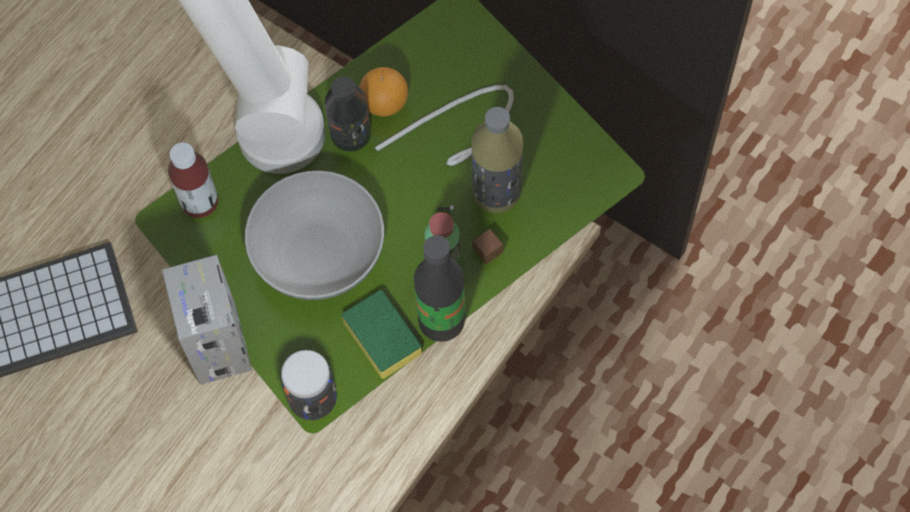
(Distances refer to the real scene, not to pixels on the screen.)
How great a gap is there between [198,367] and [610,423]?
95.5cm

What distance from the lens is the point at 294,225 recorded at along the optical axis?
2184 millimetres

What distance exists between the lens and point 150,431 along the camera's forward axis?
2.08m

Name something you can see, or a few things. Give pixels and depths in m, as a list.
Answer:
- bowl (314, 235): 2.180 m
- cube (488, 247): 2.141 m

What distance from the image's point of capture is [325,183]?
2.17 meters

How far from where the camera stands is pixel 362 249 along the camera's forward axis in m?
2.16

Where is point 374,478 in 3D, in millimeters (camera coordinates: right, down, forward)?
(-99, 274, 2053)

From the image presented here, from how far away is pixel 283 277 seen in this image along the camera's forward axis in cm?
214.6

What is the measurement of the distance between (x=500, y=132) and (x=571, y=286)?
911 millimetres

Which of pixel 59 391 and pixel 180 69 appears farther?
pixel 180 69

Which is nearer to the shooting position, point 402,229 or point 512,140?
point 512,140

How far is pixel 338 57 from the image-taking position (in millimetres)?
3089

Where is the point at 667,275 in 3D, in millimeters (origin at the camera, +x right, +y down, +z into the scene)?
(370, 34, 2903)

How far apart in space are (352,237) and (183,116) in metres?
0.30

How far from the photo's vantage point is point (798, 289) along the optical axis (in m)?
2.89

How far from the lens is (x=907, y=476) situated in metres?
2.75

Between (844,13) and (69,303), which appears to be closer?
(69,303)

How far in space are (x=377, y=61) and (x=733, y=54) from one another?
0.48m
